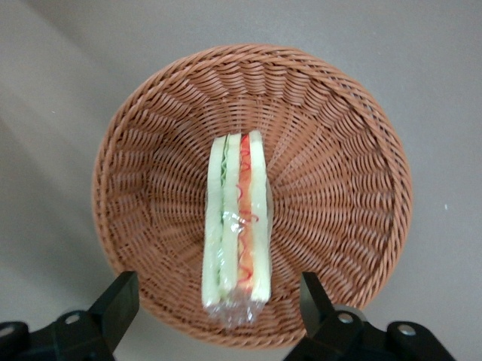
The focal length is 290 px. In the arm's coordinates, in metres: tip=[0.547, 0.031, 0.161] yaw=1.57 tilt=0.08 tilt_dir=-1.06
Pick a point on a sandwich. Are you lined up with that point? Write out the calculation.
Sandwich: pixel (237, 225)
Where the gripper would land: (232, 236)
Offset right in the image ≈ 0.003 m
Offset up in the image ≈ 0.007 m
Image right, in the arm's axes = (cos(yaw), sin(yaw)) = (cos(1.57), sin(1.57)) = (0.001, 1.000)
Image up, in the arm's axes = (-sin(yaw), cos(yaw)) = (-1.000, 0.001)
Move = offset right × image right + offset up × image up = 0.003 × (0.001, 1.000) + 0.007 × (-1.000, 0.001) = (-0.007, 0.003) m
New position = tip + move = (0.547, 0.031) + (-0.007, 0.003) = (0.540, 0.034) m
Distance to move = √((-0.007)² + 0.003²) = 0.008 m
Lined up (within 0.02 m)? 0.008 < 0.02, so yes
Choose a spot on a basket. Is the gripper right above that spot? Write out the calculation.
Basket: pixel (151, 150)
Where the gripper would land: (232, 236)
Offset right in the image ≈ -0.093 m
Offset up in the image ≈ 0.058 m
Image right, in the arm's axes = (cos(yaw), sin(yaw)) = (cos(1.57), sin(1.57)) = (0.001, 1.000)
Image up, in the arm's axes = (-sin(yaw), cos(yaw)) = (-1.000, 0.001)
Move = offset right × image right + offset up × image up = -0.093 × (0.001, 1.000) + 0.058 × (-1.000, 0.001) = (-0.058, -0.093) m
New position = tip + move = (0.547, 0.031) + (-0.058, -0.093) = (0.489, -0.062) m
Distance to move = √((-0.058)² + (-0.093)²) = 0.110 m
Lined up (within 0.02 m)? 0.110 ≥ 0.02, so no
